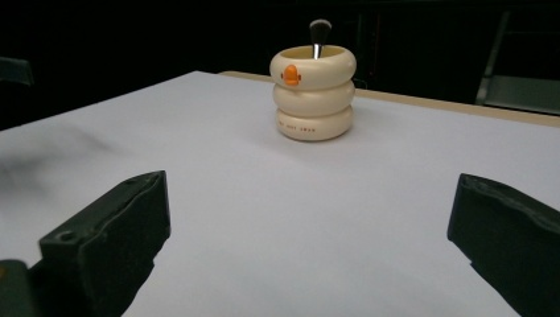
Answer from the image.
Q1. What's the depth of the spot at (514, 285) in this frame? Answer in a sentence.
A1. Looking through the camera, the spot at (514, 285) is about 6.2 cm away.

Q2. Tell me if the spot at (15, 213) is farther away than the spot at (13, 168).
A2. no

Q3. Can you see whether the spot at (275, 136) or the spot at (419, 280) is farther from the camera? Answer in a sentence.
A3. Checking the spot at (275, 136) against the spot at (419, 280), the farther from the camera turns out to be the spot at (275, 136).

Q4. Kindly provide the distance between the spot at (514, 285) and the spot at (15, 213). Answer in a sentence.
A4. The 3D distance between the spot at (514, 285) and the spot at (15, 213) comes to 38.6 cm.

